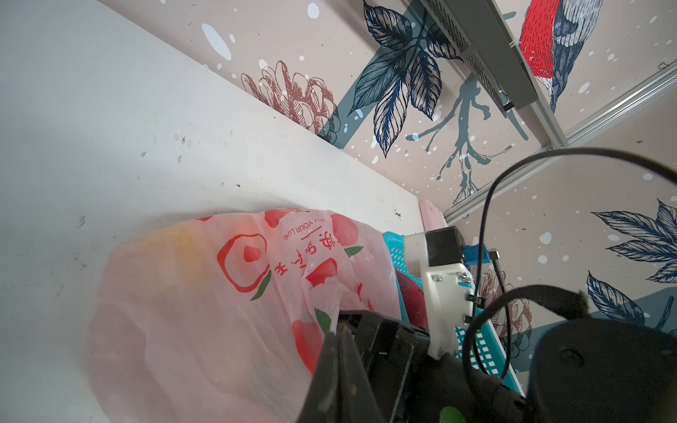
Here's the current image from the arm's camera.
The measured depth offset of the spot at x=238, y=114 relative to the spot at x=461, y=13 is 12.5 centimetres.
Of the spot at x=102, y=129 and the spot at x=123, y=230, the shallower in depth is the spot at x=123, y=230.
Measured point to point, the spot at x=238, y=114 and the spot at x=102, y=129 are 22.0 centimetres apart.
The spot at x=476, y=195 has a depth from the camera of 91.4 centimetres.
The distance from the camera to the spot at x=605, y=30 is 54.5 centimetres.
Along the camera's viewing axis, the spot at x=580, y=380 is 8.2 centimetres out.
